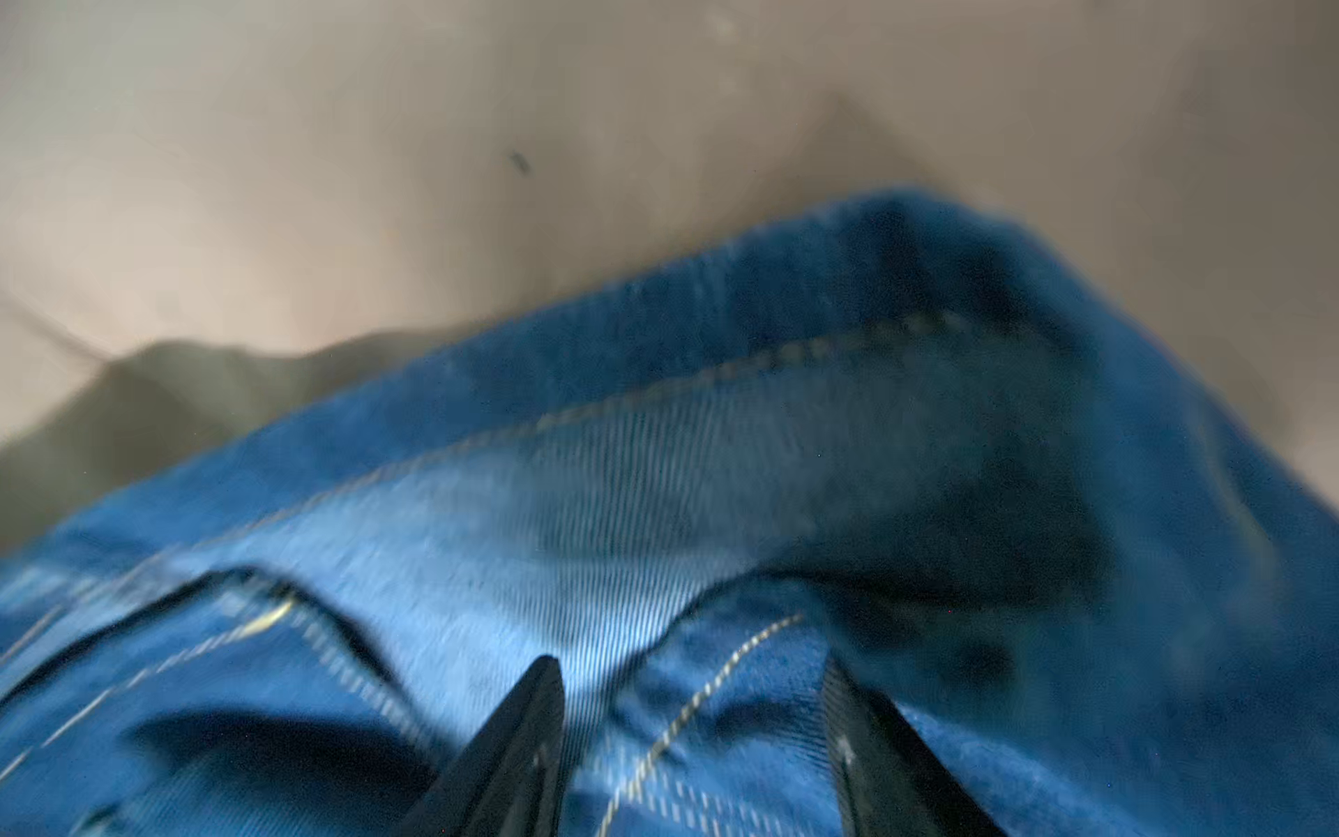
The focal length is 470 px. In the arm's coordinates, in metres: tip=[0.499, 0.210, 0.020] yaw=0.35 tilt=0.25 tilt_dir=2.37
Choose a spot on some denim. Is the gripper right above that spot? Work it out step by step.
Denim: pixel (518, 480)
Where the gripper would land: (682, 632)
Gap right in the picture ≈ -0.039 m
Gap up in the picture ≈ 0.031 m
Picture right, in the arm's axes = (cos(yaw), sin(yaw)) = (cos(0.35), sin(0.35)) = (0.939, 0.343)
Picture up, in the arm's axes = (-sin(yaw), cos(yaw)) = (-0.343, 0.939)
Move = gap right × picture right + gap up × picture up = -0.039 × (0.939, 0.343) + 0.031 × (-0.343, 0.939) = (-0.047, 0.016) m
Target = tip + move = (0.499, 0.210) + (-0.047, 0.016) = (0.452, 0.226) m
Length of the move = √((-0.047)² + 0.016²) = 0.050 m
Lined up (within 0.02 m)? 0.050 ≥ 0.02, so no
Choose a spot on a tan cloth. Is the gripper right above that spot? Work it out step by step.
Tan cloth: pixel (286, 178)
Where the gripper would land: (682, 632)
Gap right in the picture ≈ -0.092 m
Gap up in the picture ≈ 0.094 m
Picture right, in the arm's axes = (cos(yaw), sin(yaw)) = (cos(0.35), sin(0.35)) = (0.939, 0.343)
Picture up, in the arm's axes = (-sin(yaw), cos(yaw)) = (-0.343, 0.939)
Move = gap right × picture right + gap up × picture up = -0.092 × (0.939, 0.343) + 0.094 × (-0.343, 0.939) = (-0.119, 0.057) m
Target = tip + move = (0.499, 0.210) + (-0.119, 0.057) = (0.380, 0.267) m
Length of the move = √((-0.119)² + 0.057²) = 0.132 m
Lined up (within 0.02 m)? 0.132 ≥ 0.02, so no
